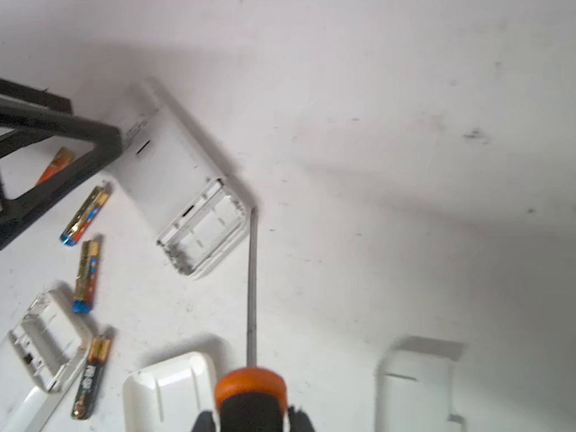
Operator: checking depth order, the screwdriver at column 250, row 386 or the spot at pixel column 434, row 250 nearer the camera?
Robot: The screwdriver at column 250, row 386.
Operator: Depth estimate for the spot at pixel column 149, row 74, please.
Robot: 26.6 centimetres.
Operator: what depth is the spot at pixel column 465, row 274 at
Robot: 17.7 centimetres.
